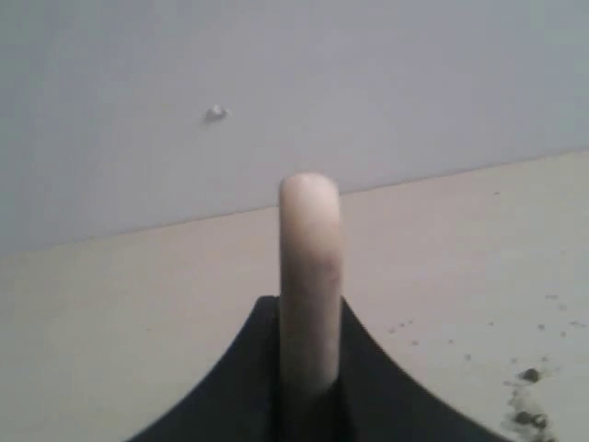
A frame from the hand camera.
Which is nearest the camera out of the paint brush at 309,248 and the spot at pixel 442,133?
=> The paint brush at 309,248, by the look of it.
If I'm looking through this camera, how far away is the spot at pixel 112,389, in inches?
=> Depth: 13.0 inches.
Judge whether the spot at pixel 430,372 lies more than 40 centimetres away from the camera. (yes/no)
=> No.
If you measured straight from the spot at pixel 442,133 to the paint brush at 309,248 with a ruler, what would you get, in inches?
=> 18.2 inches
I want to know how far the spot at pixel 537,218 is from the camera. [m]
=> 0.399 metres.
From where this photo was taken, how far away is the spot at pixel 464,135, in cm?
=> About 50.2 centimetres from the camera.
